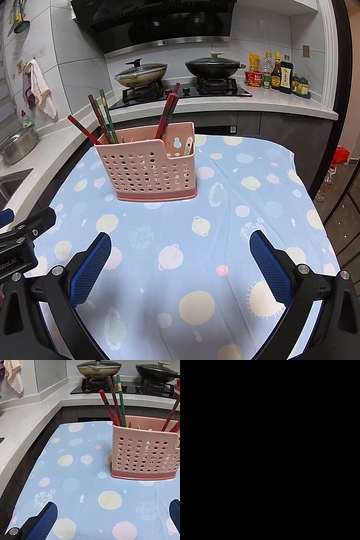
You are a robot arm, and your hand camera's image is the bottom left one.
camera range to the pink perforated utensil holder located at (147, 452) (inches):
10.9
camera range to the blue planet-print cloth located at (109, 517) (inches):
10.1
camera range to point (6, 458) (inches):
13.7
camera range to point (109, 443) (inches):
17.9
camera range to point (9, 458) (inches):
13.6
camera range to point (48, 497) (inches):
12.0
